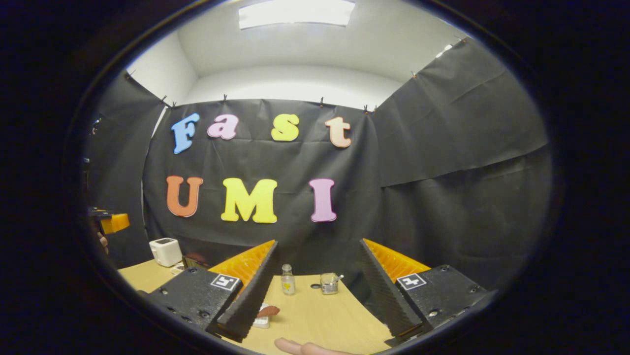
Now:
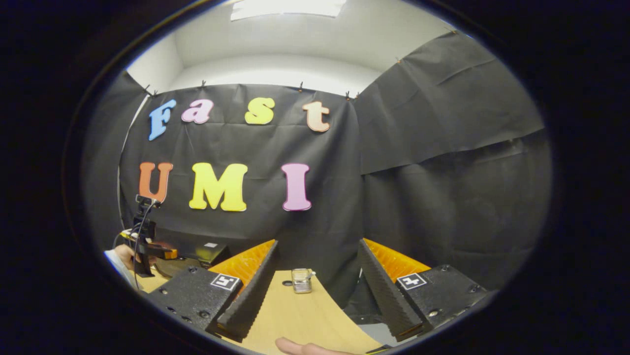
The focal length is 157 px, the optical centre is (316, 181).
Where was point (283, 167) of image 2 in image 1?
[311, 182]
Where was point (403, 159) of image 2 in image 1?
[420, 174]
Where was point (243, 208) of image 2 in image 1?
[274, 220]
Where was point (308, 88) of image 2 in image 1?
[329, 103]
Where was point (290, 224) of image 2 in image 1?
[317, 233]
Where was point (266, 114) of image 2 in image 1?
[291, 131]
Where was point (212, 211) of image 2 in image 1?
[244, 223]
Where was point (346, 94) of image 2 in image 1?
[365, 108]
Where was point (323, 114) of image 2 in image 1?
[344, 130]
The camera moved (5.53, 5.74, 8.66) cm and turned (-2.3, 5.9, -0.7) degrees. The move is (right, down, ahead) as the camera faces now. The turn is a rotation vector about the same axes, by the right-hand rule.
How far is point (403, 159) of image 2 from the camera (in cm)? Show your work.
Match in image 1: (420, 174)
Lens distortion: too large to triangulate
Estimated depth ≈ 68.4 cm
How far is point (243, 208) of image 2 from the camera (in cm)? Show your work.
Match in image 1: (274, 220)
Lens distortion: too large to triangulate
Estimated depth ≈ 79.7 cm
